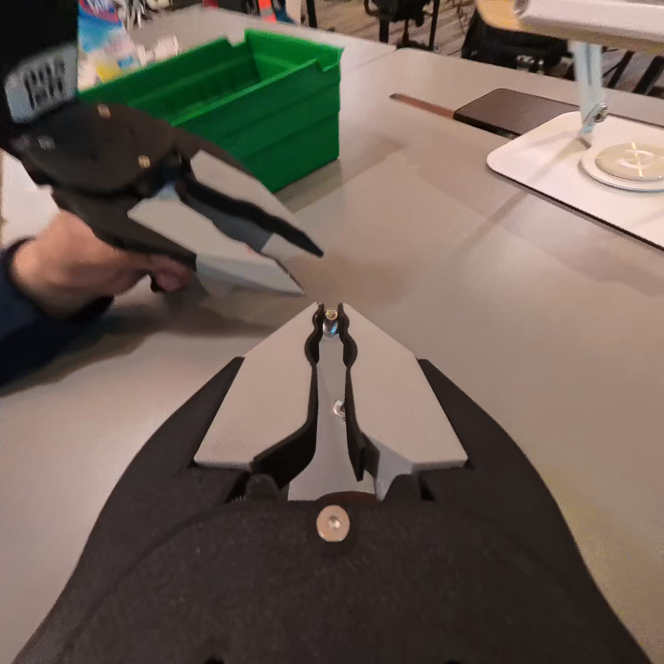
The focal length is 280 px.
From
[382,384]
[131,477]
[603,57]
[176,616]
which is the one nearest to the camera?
[176,616]

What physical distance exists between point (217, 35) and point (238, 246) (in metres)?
1.097

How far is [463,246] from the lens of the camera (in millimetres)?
255

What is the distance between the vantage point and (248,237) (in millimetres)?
210

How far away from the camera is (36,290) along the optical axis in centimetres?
20.8

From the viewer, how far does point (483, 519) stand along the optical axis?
0.177 feet

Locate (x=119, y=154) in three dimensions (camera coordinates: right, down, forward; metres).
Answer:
(-0.118, -0.099, 0.155)

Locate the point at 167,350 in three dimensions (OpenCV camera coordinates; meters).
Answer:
(-0.140, 0.016, 0.237)

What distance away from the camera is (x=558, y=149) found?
307mm

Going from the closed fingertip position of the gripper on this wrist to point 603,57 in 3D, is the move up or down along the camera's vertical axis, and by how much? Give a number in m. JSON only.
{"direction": "up", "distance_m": 1.906}

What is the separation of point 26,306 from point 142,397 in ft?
0.363

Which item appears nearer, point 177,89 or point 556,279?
point 556,279

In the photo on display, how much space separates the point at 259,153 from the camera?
0.295 metres

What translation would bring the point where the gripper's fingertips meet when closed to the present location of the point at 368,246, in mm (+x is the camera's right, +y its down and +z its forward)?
(36, -68, 118)

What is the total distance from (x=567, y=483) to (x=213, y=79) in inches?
22.51

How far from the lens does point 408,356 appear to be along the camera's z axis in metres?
0.097

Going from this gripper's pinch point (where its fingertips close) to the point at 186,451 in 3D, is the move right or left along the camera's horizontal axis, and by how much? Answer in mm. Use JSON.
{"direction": "left", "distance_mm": 34}

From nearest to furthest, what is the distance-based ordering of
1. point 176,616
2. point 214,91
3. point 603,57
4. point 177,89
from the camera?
point 176,616
point 177,89
point 214,91
point 603,57

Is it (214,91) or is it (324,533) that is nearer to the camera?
(324,533)

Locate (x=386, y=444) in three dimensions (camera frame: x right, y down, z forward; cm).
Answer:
(1.3, 2.7, 6.8)

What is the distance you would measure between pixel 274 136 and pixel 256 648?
359 millimetres

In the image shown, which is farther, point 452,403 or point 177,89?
point 177,89

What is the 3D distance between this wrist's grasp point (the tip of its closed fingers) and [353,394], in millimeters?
79

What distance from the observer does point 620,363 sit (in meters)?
0.181

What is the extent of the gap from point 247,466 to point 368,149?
41.4cm

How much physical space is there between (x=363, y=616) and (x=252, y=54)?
0.571 metres

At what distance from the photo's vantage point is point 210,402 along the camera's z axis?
0.257 feet
